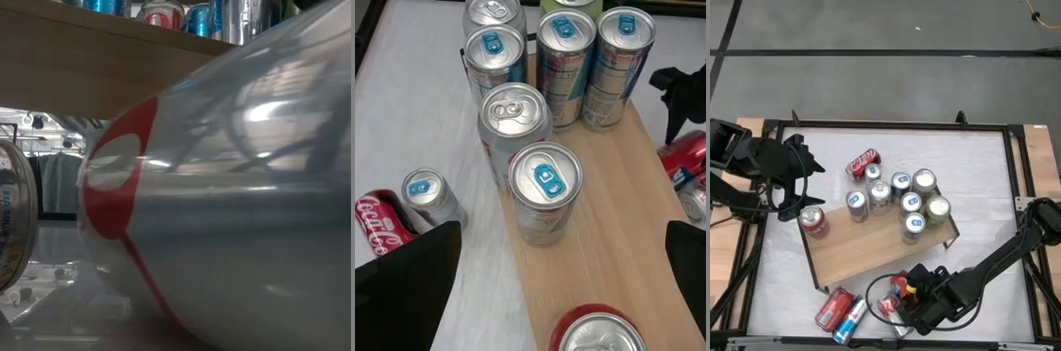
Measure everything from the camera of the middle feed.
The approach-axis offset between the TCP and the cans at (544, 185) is 0.108m.
